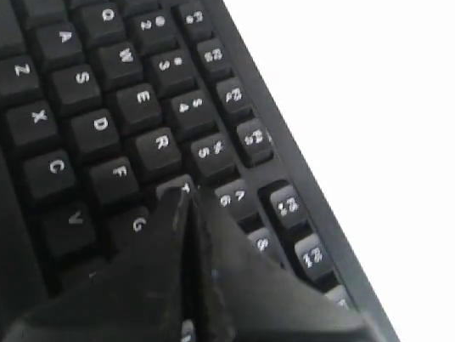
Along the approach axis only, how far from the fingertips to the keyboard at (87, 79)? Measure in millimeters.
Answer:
Approx. 54 millimeters.
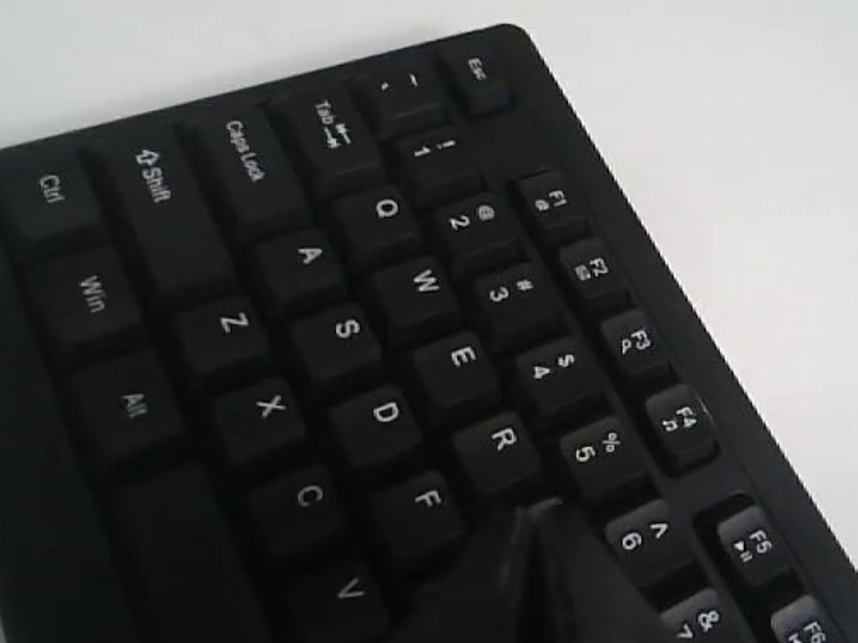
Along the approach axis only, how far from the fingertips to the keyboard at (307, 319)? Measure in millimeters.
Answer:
Approx. 60 millimeters.
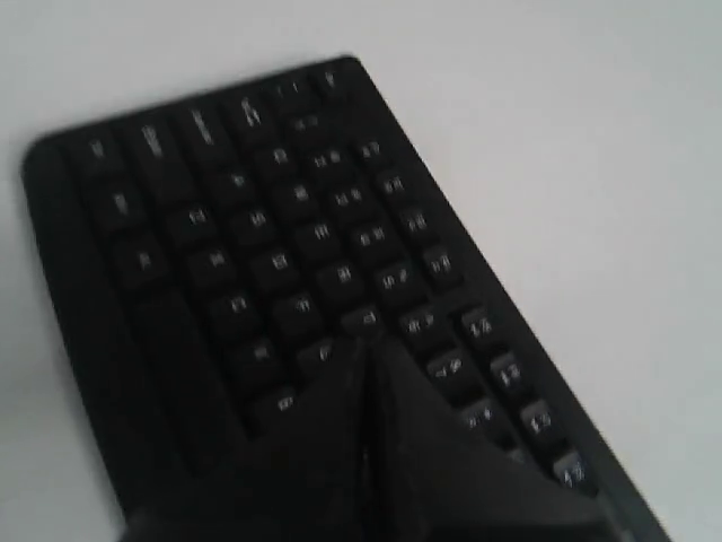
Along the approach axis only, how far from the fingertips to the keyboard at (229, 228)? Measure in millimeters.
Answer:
Approx. 90 millimeters.
